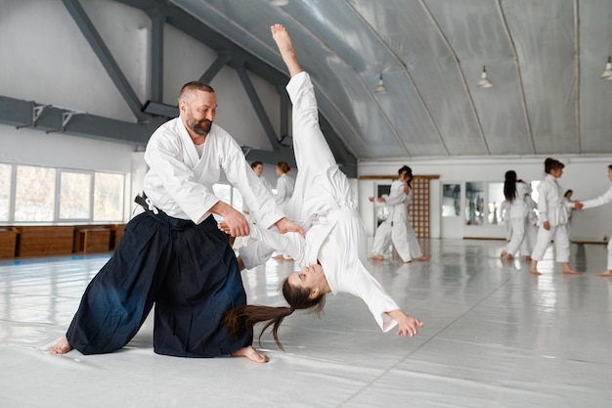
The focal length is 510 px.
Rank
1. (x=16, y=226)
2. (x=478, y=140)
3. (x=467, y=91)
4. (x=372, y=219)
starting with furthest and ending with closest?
(x=372, y=219) > (x=478, y=140) > (x=467, y=91) > (x=16, y=226)

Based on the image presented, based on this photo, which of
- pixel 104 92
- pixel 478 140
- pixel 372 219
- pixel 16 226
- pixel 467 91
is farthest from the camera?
pixel 372 219

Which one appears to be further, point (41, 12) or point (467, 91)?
point (467, 91)

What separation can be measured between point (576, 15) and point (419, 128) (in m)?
5.49

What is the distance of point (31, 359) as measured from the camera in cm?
226

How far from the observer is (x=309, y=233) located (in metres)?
2.48

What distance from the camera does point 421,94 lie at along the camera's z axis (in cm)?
1223

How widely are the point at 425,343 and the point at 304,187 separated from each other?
105 cm

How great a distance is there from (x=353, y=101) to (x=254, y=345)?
11.2 metres

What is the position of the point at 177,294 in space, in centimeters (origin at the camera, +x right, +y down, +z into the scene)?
(-62, 43, 243)

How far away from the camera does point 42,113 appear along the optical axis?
7.77 metres

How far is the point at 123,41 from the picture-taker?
388 inches

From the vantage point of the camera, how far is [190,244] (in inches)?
96.2

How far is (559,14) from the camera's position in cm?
877

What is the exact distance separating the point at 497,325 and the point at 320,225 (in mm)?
1405

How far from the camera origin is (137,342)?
8.63ft

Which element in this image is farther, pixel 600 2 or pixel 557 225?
pixel 600 2

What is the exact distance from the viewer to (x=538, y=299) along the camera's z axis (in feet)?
13.3

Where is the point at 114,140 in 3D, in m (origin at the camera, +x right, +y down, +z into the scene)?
(-3.41, -1.13, 9.03)

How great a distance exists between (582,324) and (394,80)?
9503 millimetres

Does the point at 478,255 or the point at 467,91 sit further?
the point at 467,91

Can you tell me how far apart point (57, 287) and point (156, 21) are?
725cm

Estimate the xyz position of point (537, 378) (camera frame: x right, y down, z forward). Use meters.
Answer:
(0.96, 0.72, 2.10)
